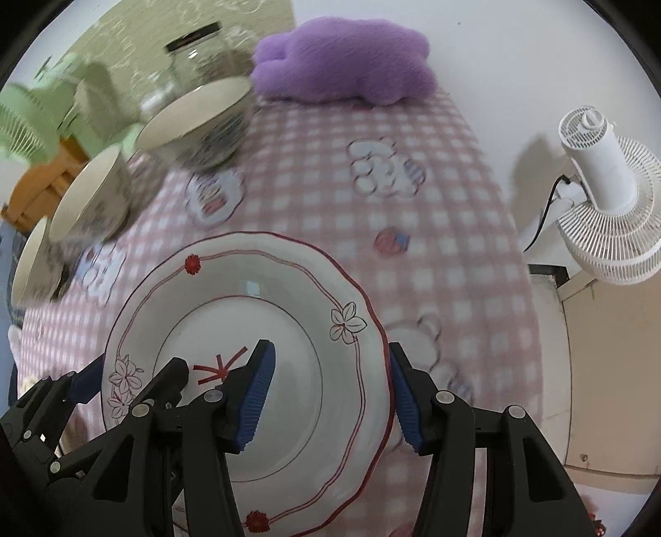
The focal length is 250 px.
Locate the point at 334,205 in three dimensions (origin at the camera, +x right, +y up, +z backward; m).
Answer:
(0.004, 0.059, -0.187)

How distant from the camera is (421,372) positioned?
9.1cm

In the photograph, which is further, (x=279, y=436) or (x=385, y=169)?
(x=385, y=169)

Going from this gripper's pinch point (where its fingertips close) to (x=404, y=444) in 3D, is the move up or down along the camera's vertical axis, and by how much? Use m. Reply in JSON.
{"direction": "down", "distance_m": 0.056}

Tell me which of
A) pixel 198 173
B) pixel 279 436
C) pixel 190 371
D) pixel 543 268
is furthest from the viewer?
pixel 543 268

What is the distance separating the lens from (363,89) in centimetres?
22.4

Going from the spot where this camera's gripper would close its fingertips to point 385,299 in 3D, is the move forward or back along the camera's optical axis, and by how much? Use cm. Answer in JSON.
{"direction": "forward", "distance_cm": 2.6}

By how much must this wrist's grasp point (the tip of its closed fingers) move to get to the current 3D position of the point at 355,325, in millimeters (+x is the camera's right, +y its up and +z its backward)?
(11, 17, 16)

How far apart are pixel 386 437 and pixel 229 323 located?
0.108m

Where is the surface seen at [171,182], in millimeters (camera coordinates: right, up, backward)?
(-175, 112, -229)

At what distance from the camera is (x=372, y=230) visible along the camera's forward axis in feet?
0.575

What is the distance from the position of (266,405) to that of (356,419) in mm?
54

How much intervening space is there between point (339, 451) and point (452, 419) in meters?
0.055

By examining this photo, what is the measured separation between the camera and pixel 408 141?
21.1 centimetres

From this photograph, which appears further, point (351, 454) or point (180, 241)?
point (180, 241)

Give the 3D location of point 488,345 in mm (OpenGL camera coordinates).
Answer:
(102, -39, -135)

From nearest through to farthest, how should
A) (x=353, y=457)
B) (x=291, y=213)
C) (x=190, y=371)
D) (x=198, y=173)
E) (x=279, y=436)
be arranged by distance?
(x=353, y=457), (x=279, y=436), (x=190, y=371), (x=291, y=213), (x=198, y=173)

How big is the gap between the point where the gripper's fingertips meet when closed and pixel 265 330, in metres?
0.039

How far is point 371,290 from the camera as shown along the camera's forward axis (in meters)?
0.158

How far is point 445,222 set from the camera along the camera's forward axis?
0.565ft

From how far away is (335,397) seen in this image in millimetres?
112

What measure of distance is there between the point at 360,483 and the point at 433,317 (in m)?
0.105

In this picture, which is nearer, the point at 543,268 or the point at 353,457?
the point at 353,457

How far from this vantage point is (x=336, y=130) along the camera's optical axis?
0.226 meters

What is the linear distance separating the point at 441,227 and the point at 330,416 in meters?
0.146

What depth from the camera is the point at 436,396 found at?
73mm

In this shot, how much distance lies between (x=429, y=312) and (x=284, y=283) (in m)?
0.090
